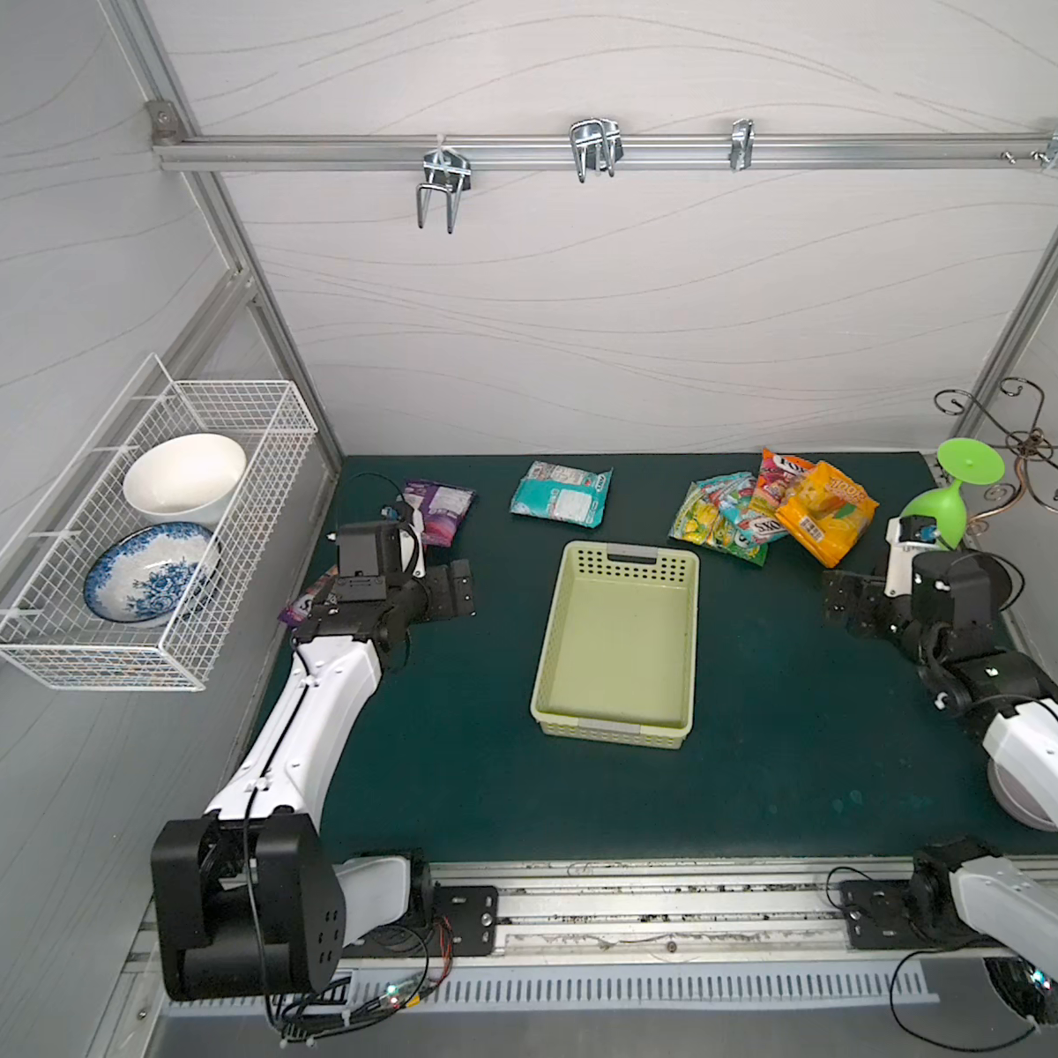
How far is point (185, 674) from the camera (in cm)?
57.5
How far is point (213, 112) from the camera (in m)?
0.818
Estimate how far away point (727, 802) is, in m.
0.842
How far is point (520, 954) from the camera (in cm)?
73.3
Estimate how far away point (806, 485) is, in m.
1.125
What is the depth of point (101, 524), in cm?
65.9
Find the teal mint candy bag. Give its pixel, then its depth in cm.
(577, 496), 116.2 cm
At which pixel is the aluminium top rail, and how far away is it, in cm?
(1026, 150), 82.2 cm
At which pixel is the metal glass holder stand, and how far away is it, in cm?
(1035, 450), 81.7 cm
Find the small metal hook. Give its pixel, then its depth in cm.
(741, 145), 81.0 cm
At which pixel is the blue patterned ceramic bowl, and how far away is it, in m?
(151, 575), 0.667 m
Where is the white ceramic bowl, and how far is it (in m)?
(199, 468), 0.734 m
